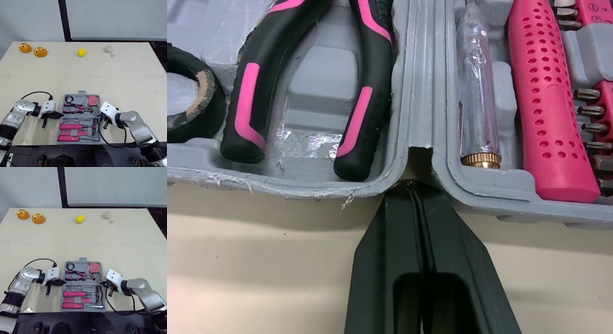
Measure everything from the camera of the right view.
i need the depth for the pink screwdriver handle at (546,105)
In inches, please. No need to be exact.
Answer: 4 in
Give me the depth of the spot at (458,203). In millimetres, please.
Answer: 83 mm
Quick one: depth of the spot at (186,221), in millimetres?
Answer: 92 mm
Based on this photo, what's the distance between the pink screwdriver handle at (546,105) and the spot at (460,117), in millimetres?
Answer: 32 mm
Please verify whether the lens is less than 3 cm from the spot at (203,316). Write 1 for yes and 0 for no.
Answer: 0
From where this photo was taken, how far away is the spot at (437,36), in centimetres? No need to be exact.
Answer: 11 cm
